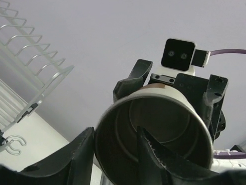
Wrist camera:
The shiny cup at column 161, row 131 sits 57mm from the gripper's fingertips.
